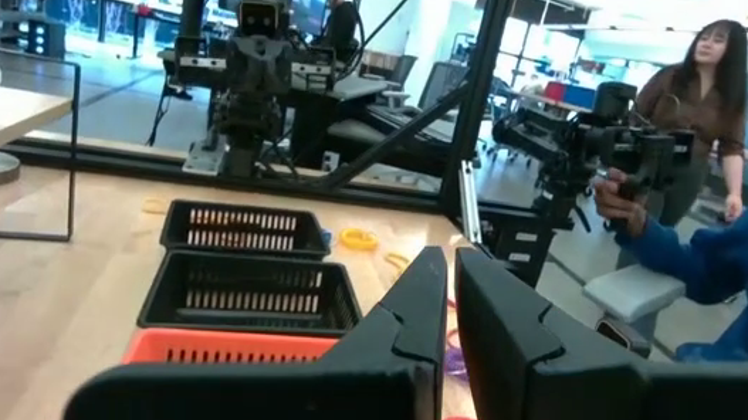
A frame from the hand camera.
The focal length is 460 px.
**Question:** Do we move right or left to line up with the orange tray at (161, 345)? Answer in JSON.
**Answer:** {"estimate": "left"}

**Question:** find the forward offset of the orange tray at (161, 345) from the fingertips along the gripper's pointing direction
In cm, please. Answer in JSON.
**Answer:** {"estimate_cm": 13.5}

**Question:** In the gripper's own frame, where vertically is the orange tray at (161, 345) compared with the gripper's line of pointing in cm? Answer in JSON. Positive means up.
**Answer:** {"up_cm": -13.7}

